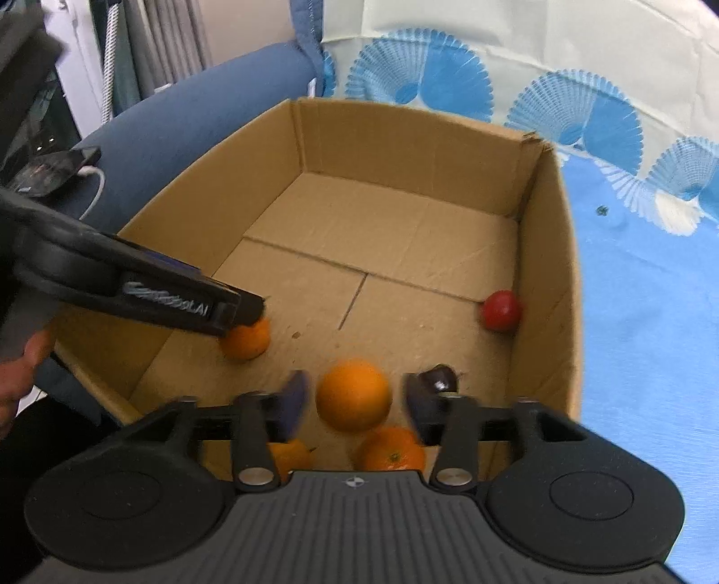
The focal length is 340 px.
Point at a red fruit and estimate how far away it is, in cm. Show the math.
Pixel: (500, 311)
Edges: (500, 290), (500, 332)
Span in the image = 332 - 290 = 42 px
Actual span ~ 3.2 cm
Distance = focal length * actual span / span in the image = 340 * 3.2 / 42 = 25.9 cm
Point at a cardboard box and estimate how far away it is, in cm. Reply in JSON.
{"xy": [373, 222], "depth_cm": 33.9}
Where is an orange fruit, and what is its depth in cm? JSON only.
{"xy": [246, 343], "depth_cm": 22.8}
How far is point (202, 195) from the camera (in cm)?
26.2
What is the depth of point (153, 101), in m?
0.34
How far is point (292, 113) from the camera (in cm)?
34.0
